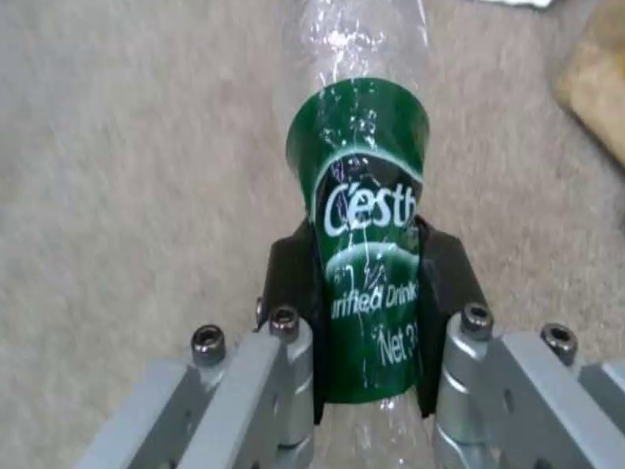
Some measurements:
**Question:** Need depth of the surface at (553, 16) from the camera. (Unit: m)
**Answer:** 0.301 m

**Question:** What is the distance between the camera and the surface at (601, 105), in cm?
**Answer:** 25.1 cm

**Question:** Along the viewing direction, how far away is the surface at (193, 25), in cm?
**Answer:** 31.8 cm

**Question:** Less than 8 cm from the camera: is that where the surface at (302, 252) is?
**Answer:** no

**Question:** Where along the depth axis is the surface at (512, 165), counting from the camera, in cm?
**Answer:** 25.1 cm

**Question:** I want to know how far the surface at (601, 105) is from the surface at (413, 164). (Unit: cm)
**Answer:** 22.2 cm

